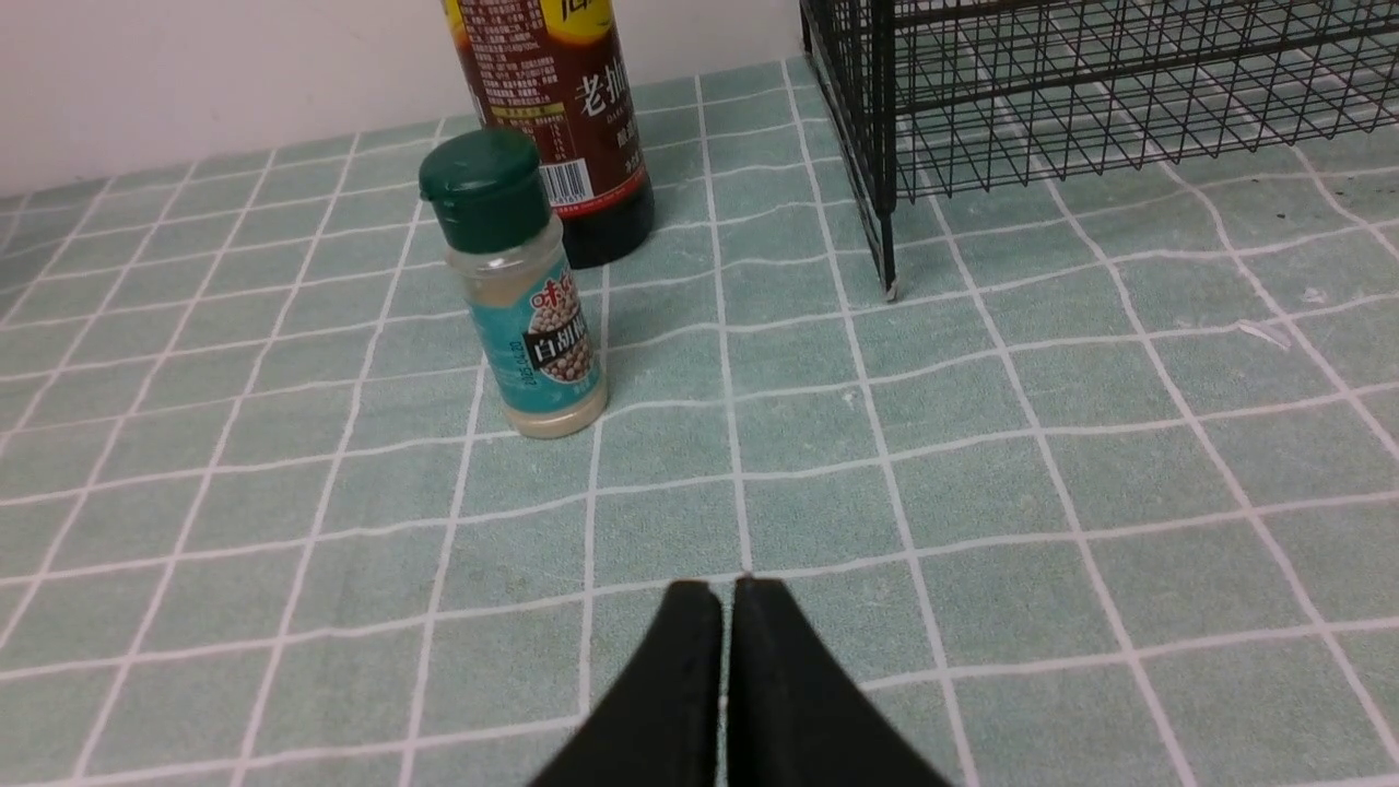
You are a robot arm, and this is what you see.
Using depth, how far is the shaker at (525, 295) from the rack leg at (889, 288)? 14.4 centimetres
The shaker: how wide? 3.5 centimetres
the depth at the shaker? 31.0 centimetres
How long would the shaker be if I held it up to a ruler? 10.6 centimetres
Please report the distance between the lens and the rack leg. 37.8 centimetres
